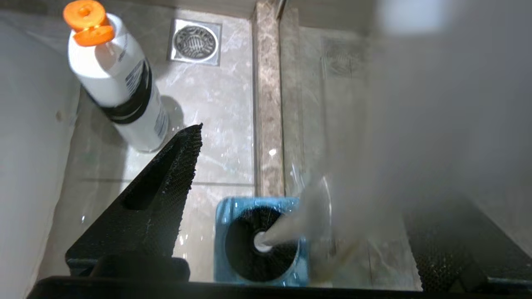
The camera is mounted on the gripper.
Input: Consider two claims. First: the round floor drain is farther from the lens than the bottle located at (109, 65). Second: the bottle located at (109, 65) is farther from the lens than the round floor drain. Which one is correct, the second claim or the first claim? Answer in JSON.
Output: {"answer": "the first claim"}
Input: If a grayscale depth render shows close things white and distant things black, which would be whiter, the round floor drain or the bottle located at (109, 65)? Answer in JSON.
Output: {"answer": "the bottle"}
